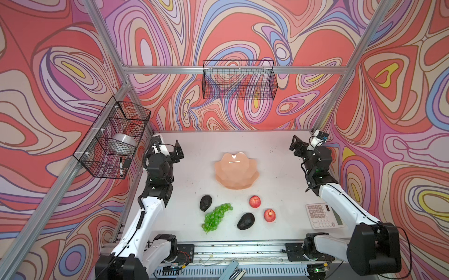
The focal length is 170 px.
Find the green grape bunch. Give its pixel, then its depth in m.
(212, 219), 0.798 m
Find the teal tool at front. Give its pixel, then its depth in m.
(232, 272), 0.677 m
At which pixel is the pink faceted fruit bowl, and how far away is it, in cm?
(237, 171), 100.5 cm
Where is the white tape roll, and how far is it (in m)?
(120, 143), 0.709 m
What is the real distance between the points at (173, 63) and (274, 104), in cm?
66.4
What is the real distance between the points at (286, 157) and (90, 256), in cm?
108.8
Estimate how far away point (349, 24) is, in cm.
79.3
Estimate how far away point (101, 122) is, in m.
0.737
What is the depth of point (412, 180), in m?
0.619
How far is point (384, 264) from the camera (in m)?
0.409
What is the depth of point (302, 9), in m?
0.759
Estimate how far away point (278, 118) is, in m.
1.204
